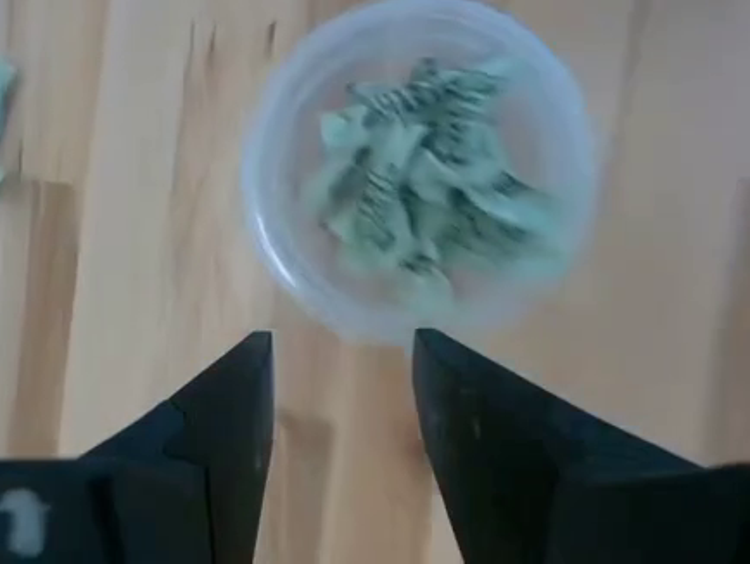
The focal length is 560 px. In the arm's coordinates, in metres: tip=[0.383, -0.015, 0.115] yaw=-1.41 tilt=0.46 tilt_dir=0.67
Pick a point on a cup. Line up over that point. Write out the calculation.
Cup: at (424, 166)
Spot straight below the gripper: (382, 331)
Error right in the image ≈ 0.013 m
Error up in the image ≈ 0.051 m
Image right, in the arm's axes = (cos(yaw), sin(yaw)) = (cos(-1.41), sin(-1.41)) = (0.160, -0.987)
Image up, in the arm's axes = (-sin(yaw), cos(yaw)) = (0.987, 0.160)
Move = error right · image right + error up · image up = 0.013 · (0.160, -0.987) + 0.051 · (0.987, 0.160) = (0.052, -0.005) m
Goal = tip + move = (0.383, -0.015) + (0.052, -0.005) = (0.435, -0.020) m
Distance to move = √(0.052² + (-0.005)²) = 0.052 m
Lined up before moving (within 0.02 m)? 0.052 ≥ 0.02, so no
